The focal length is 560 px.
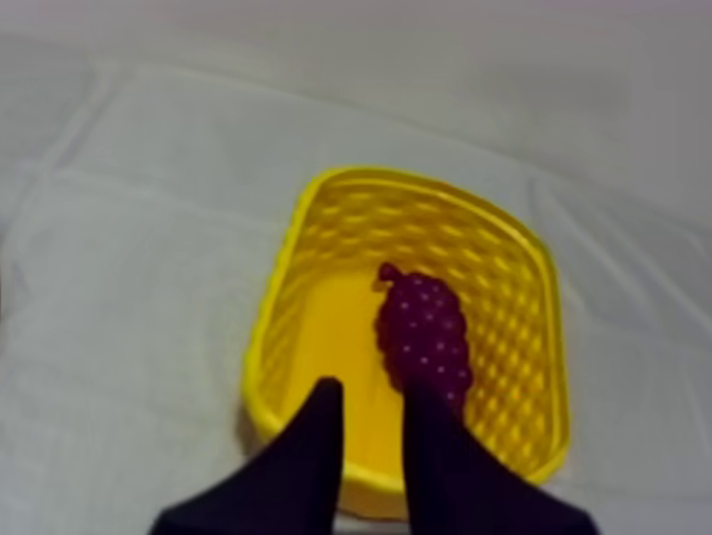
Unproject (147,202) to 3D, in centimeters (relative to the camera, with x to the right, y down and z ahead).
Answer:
(-17.4, -5.3, 43.3)

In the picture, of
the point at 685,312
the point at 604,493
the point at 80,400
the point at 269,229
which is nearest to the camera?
the point at 80,400

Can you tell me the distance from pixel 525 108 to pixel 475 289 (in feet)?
0.84

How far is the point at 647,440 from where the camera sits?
0.41 m

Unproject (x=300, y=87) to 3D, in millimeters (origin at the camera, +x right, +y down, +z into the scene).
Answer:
(-60, -190, 564)

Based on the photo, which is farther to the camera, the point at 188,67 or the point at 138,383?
the point at 188,67

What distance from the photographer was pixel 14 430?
29.5 centimetres

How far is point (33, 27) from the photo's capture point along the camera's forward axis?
1.707 ft

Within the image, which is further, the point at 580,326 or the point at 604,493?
the point at 580,326

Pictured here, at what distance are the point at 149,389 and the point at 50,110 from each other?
1.030 ft

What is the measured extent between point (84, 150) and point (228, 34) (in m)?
0.19

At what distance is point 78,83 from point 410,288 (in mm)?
406

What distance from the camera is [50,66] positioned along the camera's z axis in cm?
50.7

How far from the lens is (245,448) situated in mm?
333

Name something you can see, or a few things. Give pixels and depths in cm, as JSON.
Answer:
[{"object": "yellow basket", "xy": [529, 327], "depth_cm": 35.9}]

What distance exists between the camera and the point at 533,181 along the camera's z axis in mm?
583

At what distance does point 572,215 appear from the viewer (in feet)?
1.85

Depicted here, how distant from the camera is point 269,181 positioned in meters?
0.48
